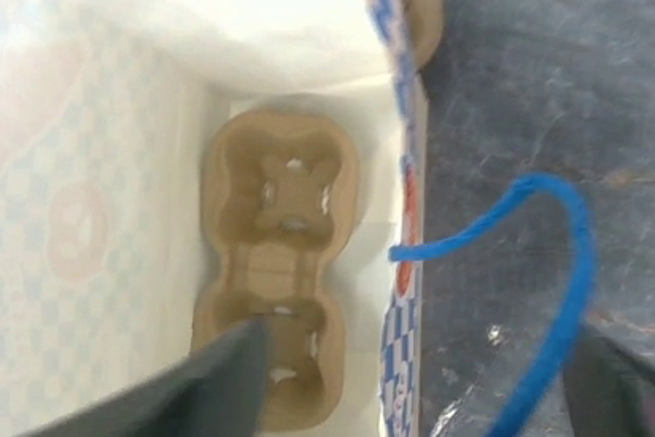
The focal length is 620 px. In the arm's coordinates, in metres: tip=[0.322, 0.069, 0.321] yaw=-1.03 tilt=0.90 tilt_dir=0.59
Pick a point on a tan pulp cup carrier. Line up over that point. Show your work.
Tan pulp cup carrier: pixel (280, 169)
Where the gripper would land: (446, 290)
Gap right in the picture ≈ -0.114 m
Gap up in the picture ≈ 0.087 m
Picture right, in the arm's axes = (cos(yaw), sin(yaw)) = (cos(-1.03), sin(-1.03)) = (0.515, -0.857)
Picture up, in the arm's axes = (-sin(yaw), cos(yaw)) = (0.857, 0.515)
Move = gap right × picture right + gap up × picture up = -0.114 × (0.515, -0.857) + 0.087 × (0.857, 0.515) = (0.016, 0.143) m
New position = tip + move = (0.322, 0.069) + (0.016, 0.143) = (0.338, 0.212) m
Length of the move = √(0.016² + 0.143²) = 0.144 m
Lined up already (within 0.02 m)? 0.144 ≥ 0.02, so no
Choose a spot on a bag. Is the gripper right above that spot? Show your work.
Bag: pixel (102, 18)
Where the gripper would land: (446, 290)
Gap right in the picture ≈ -0.159 m
Gap up in the picture ≈ 0.139 m
Picture right, in the arm's axes = (cos(yaw), sin(yaw)) = (cos(-1.03), sin(-1.03)) = (0.515, -0.857)
Picture up, in the arm's axes = (-sin(yaw), cos(yaw)) = (0.857, 0.515)
Move = gap right × picture right + gap up × picture up = -0.159 × (0.515, -0.857) + 0.139 × (0.857, 0.515) = (0.037, 0.208) m
New position = tip + move = (0.322, 0.069) + (0.037, 0.208) = (0.359, 0.277) m
Length of the move = √(0.037² + 0.208²) = 0.211 m
Lined up (within 0.02 m)? 0.211 ≥ 0.02, so no
